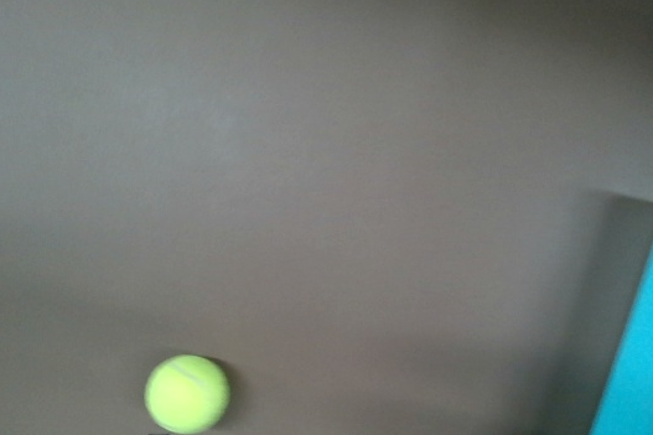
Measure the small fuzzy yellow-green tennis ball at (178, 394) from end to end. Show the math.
True size: about 7.3 cm
Edge pixels: (145, 394), (228, 394)
Size in pixels = 228 - 145 = 83 px
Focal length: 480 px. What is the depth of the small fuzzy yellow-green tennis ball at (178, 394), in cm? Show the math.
Distance = focal length * true size / size in pixels = 480 * 7.3 / 83 = 42.2 cm
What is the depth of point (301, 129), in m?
0.430
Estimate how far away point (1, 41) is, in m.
0.432
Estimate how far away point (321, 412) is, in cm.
45.4
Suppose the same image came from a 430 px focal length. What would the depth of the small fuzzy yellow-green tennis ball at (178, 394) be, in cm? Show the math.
Distance = focal length * true size / size in pixels = 430 * 7.3 / 83 = 37.8 cm
